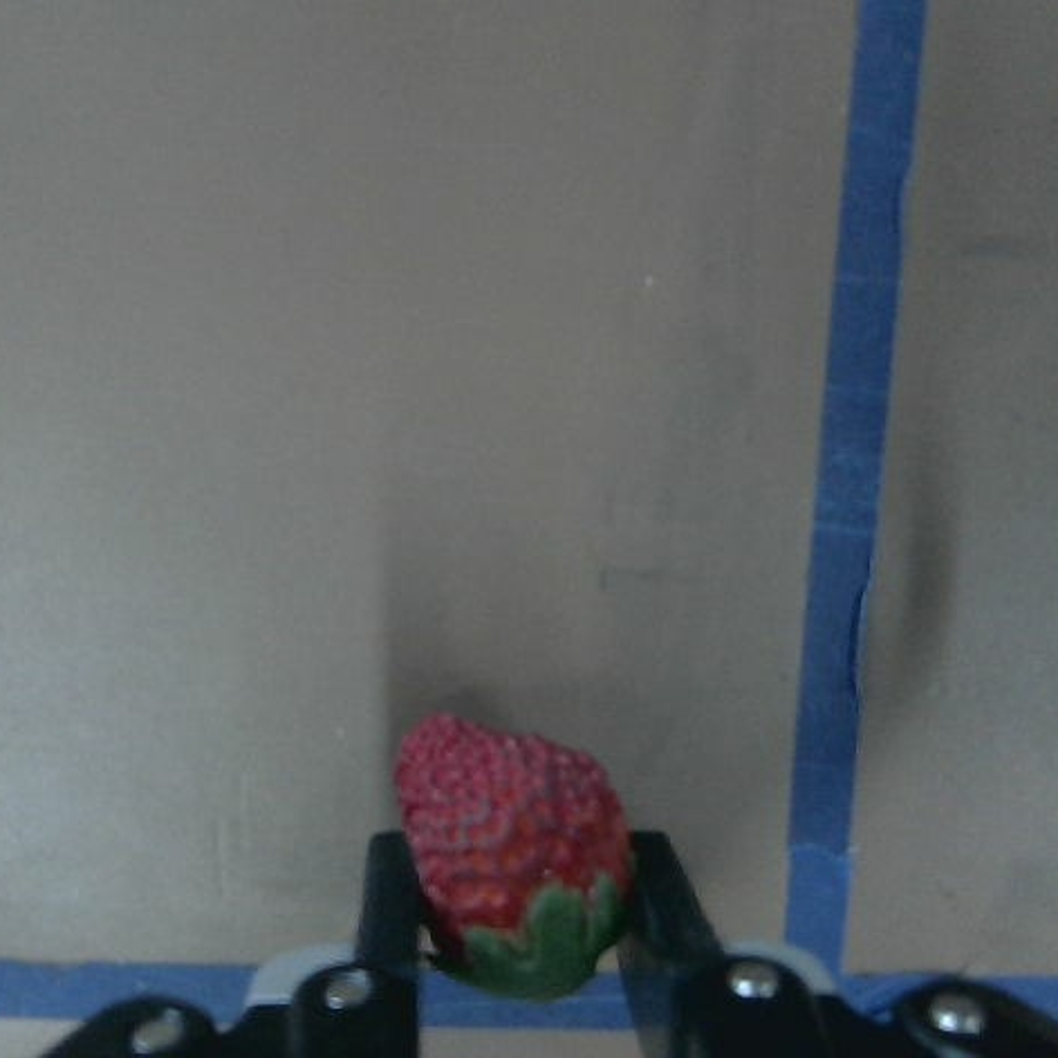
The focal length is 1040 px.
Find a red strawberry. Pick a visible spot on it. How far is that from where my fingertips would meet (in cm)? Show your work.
Where the fingertips would meet: pixel (519, 898), depth ≈ 16.0 cm
Red strawberry: pixel (514, 823), depth ≈ 13.4 cm
Ahead = object depth - fingertip depth = 13.4 - 16.0 = -2.6 cm
Right of the fingertips ≈ -0.3 cm
Down from the fingertips ≈ -1.9 cm
Distance = sqrt(ahead^2 + right^2 + down^2) = sqrt((-2.6)^2 + (-0.3)^2 + (-1.9)^2) = 3.2 cm
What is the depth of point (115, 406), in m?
0.15
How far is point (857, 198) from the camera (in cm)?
15.2
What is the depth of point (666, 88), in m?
0.15
